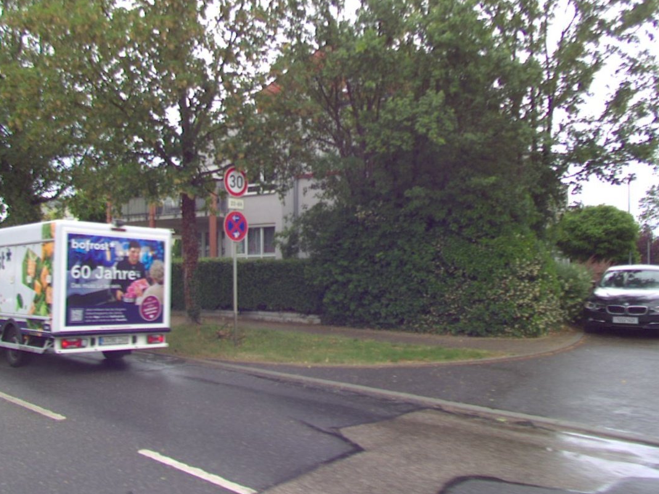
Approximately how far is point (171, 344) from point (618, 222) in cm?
2736

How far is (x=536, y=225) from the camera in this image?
14.0 meters

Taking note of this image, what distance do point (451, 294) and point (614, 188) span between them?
194 inches

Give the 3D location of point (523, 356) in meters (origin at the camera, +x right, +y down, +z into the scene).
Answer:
(3.52, 1.95, 11.47)

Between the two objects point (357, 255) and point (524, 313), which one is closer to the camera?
point (524, 313)

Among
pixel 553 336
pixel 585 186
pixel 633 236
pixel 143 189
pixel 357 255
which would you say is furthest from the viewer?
pixel 633 236

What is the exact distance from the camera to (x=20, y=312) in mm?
9144

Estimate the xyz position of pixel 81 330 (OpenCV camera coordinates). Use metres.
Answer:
(-3.27, 1.07, 7.84)

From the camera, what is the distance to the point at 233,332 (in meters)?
12.9

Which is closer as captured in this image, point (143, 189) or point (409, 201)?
point (143, 189)

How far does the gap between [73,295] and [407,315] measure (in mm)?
8018

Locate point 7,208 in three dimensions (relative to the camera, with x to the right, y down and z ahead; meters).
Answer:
(-9.89, -1.15, 18.27)

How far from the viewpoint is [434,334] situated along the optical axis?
14.0 metres

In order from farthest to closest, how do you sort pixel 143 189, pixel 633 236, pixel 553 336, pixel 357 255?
pixel 633 236 > pixel 357 255 > pixel 553 336 > pixel 143 189

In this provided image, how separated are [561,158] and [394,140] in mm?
6003

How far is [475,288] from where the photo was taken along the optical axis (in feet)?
43.9

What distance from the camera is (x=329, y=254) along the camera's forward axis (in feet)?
49.9

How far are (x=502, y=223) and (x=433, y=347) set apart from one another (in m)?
2.89

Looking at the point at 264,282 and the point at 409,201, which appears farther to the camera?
the point at 264,282

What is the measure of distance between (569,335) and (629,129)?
553 centimetres

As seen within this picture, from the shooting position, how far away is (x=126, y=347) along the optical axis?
324 inches

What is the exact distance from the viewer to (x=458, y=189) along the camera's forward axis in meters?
12.8

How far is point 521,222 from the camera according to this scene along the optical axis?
13.3 metres
